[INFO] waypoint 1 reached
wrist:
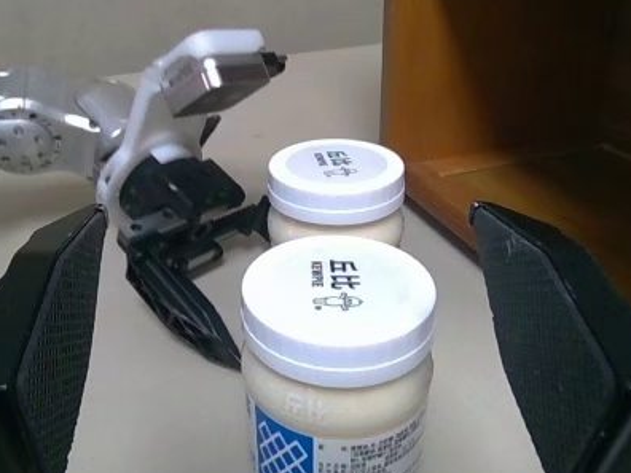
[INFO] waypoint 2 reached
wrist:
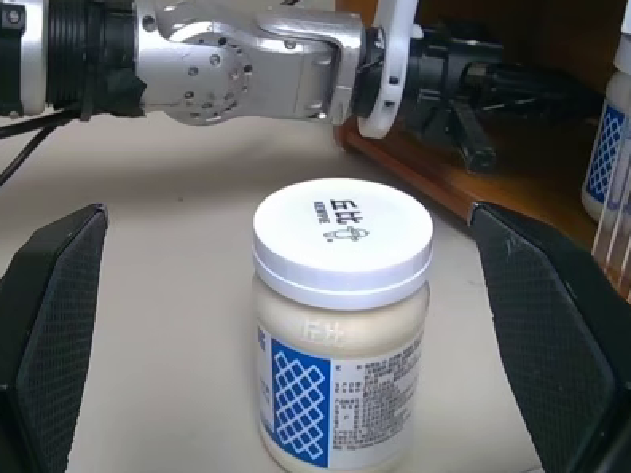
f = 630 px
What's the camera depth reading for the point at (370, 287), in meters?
Approx. 0.184 meters
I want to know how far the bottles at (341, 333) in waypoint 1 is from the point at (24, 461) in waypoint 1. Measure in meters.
Approx. 0.108 meters
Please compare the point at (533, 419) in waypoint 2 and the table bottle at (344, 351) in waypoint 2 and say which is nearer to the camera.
The point at (533, 419) in waypoint 2
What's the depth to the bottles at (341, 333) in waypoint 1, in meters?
Approx. 0.171 meters
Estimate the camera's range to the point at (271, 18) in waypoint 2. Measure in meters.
Approx. 0.298 meters
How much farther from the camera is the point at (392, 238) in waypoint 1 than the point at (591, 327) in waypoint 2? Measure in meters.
0.185 meters
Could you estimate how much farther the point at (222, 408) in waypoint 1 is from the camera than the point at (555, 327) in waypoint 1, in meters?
Approx. 0.186 meters
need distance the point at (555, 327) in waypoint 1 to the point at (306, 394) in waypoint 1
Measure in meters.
Approx. 0.101 meters
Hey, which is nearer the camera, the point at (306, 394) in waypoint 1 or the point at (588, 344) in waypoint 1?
The point at (588, 344) in waypoint 1
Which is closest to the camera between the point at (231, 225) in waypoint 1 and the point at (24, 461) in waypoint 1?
The point at (24, 461) in waypoint 1
